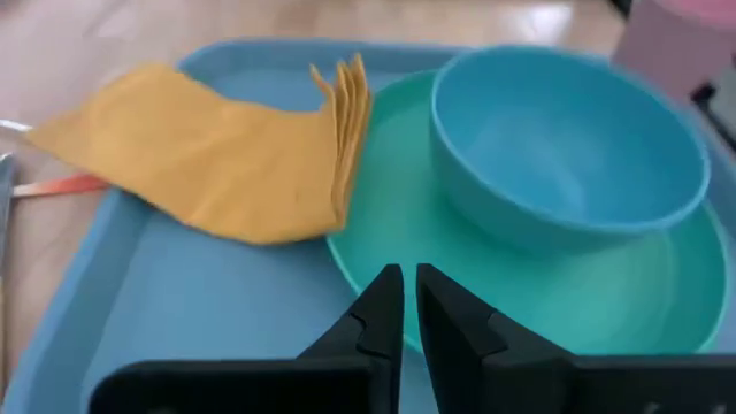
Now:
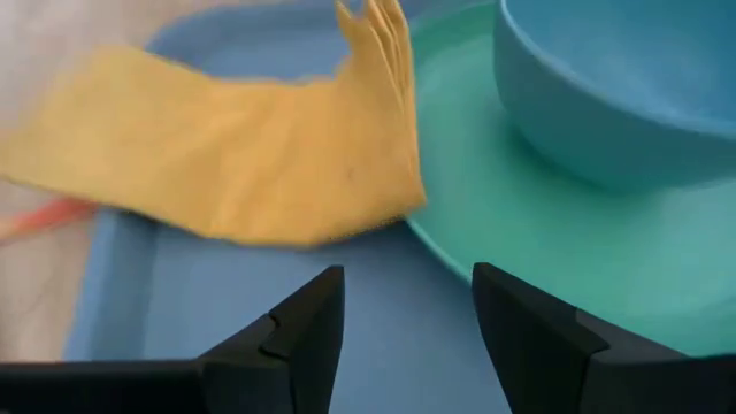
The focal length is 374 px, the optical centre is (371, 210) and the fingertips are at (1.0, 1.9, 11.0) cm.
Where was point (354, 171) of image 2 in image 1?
[300, 195]
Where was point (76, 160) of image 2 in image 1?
[102, 148]
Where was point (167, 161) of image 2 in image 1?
[171, 159]
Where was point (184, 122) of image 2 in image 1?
[192, 129]
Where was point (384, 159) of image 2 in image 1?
[318, 189]
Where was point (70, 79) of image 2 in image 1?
[112, 85]
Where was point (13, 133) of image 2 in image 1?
[61, 120]
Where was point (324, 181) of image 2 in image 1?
[282, 196]
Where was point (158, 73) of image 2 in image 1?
[179, 87]
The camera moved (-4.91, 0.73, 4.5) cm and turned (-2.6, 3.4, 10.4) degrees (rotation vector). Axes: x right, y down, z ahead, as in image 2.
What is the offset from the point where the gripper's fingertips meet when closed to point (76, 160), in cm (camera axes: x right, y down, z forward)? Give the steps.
In image 1: (102, 148)
Lens distortion: small
Without the rotation = (102, 148) rotated by (2.6, -3.4, -10.4) degrees = (56, 182)
Shift in y = 182 - 160 = 22 px
Pixels from centre = 182 - 210 = -28 px
Depth = (focal length * move down - pixels from centre * move ahead) / shift = (374 * 0.73 - (-28) * 4.5) / 22 = (273.02 - (-126)) / 22 = 399.02 / 22 = 18.1 cm
Right of the camera: about -14.5 cm
Down from the camera: about -2.5 cm
From the fingertips = (right, down, depth) - fingertips = (-14.5, -2.5, 18.1) - (1.0, 1.9, 11.0) = (-15.5, -4.4, 7.1) cm
Is that point where the fingertips would close? no
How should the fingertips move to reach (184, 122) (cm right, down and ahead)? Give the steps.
In image 1: (192, 129)
Lens distortion: small
Without the rotation = (192, 129) rotated by (2.6, -3.4, -10.4) degrees = (148, 146)
Shift in x = 148 - 184 = -36 px
Pixels from centre = 148 - 371 = -223 px
Depth = (focal length * move right - pixels from centre * move ahead) / shift = (374 * (-4.91) - (-223) * 4.5) / (-36) = (-1836.34 - (-1003.5)) / (-36) = -832.84 / (-36) = 23.1 cm
Right of the camera = (x - centre x) * depth / focal length = (184 - 371) * 23.1 / 374 = -11.5 cm
Down from the camera = (y - centre y) * depth / focal length = (122 - 210) * 23.1 / 374 = -5.4 cm
From the fingertips = (right, down, depth) - fingertips = (-11.5, -5.4, 23.1) - (1.0, 1.9, 11.0) = (-12.5, -7.3, 12.1) cm
Is that point where the fingertips would close? no
